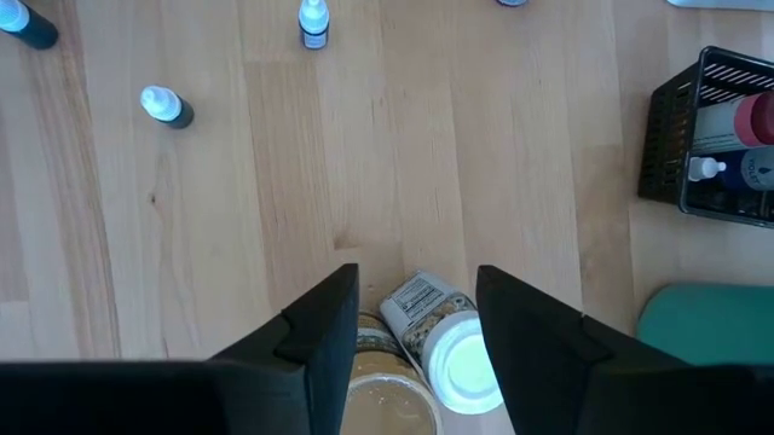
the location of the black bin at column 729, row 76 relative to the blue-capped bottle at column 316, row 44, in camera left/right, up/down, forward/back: 29.3 centimeters right, 1.2 centimeters down and 2.6 centimeters forward
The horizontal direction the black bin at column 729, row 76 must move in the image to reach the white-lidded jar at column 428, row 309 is left.
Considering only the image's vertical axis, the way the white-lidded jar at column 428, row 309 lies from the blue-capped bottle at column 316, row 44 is down.
